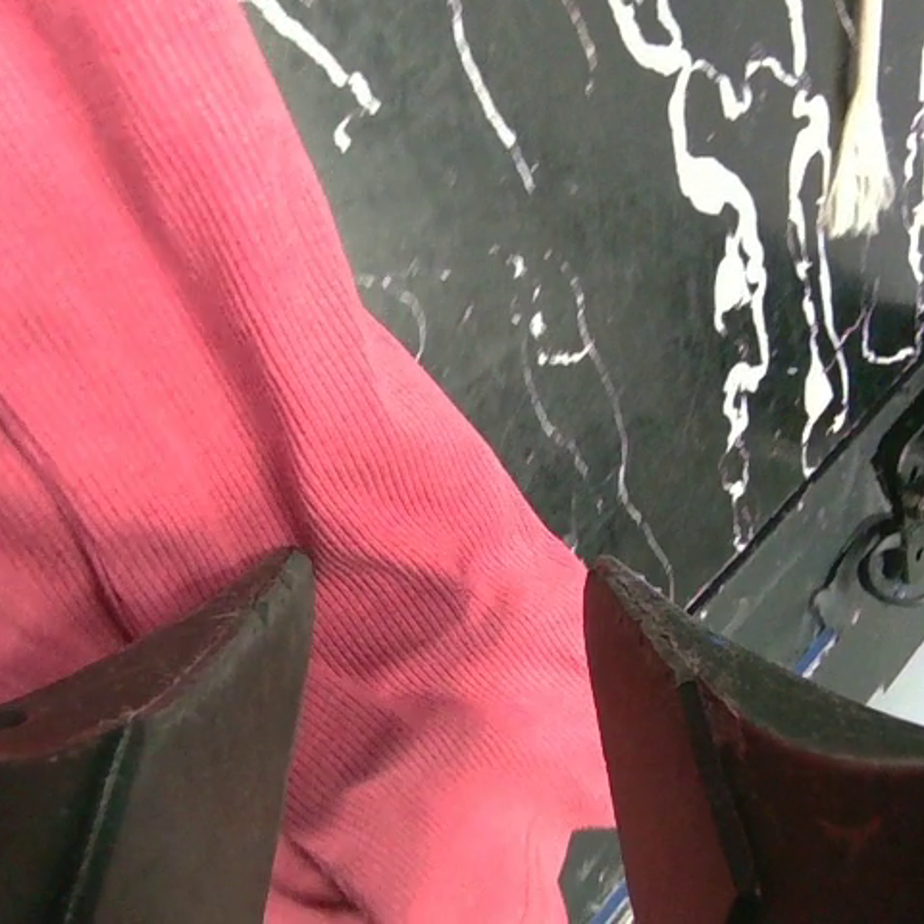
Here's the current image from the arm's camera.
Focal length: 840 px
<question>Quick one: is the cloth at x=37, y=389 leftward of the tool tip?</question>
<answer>Yep</answer>
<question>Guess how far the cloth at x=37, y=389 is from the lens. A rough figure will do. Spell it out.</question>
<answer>Five inches</answer>
